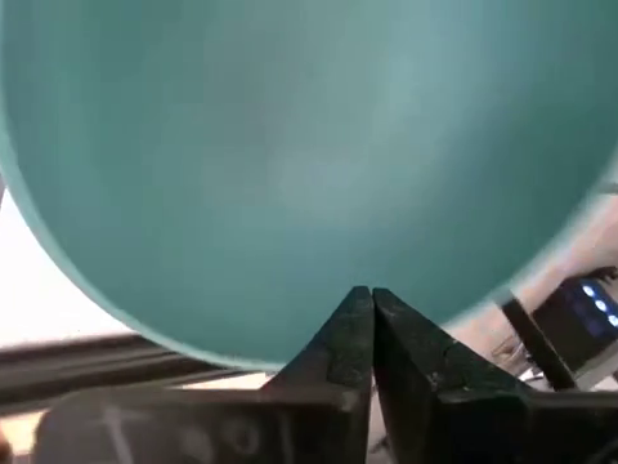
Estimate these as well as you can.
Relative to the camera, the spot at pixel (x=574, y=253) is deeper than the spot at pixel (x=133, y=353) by 2.03 m.
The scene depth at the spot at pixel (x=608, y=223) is 2.23 m.
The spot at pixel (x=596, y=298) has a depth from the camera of 2.44 m.
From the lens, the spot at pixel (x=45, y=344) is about 0.32 m away.
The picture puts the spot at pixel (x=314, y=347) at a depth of 0.07 m.
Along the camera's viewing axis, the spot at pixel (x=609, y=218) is 2.18 m out.
